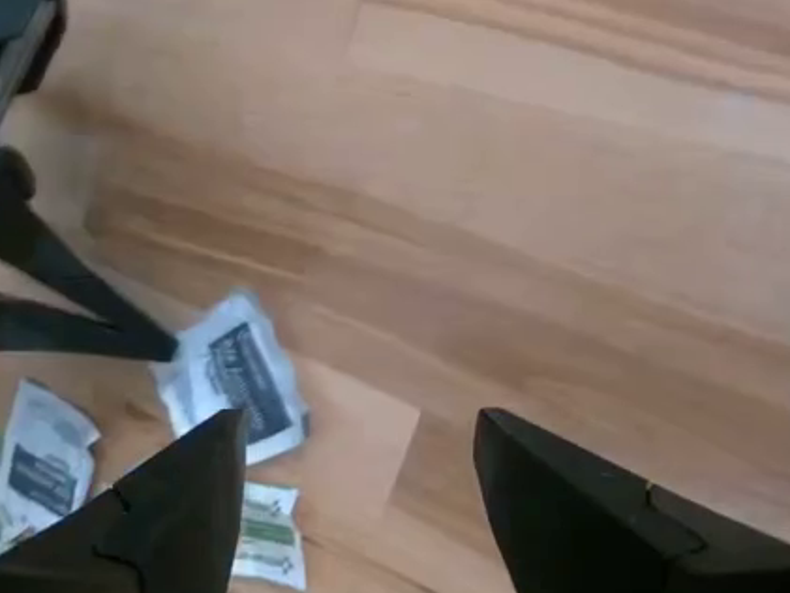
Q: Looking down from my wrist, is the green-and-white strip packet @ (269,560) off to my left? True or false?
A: true
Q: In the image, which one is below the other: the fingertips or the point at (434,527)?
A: In the image, the point at (434,527) is below the fingertips.
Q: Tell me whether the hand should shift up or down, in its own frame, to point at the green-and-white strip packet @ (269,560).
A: The gripper should go down.
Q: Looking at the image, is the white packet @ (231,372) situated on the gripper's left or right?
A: Looks like left.
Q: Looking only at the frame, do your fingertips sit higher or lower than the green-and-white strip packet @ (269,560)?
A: In the frame, the fingertips appear higher than the green-and-white strip packet @ (269,560).
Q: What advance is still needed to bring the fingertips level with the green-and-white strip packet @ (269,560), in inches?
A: I'd say 2.6 in.
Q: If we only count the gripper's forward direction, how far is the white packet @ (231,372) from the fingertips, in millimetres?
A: That'd be 88 mm.
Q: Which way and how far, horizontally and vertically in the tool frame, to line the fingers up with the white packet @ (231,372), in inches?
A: It's 1.4 in left and 1.2 in down.
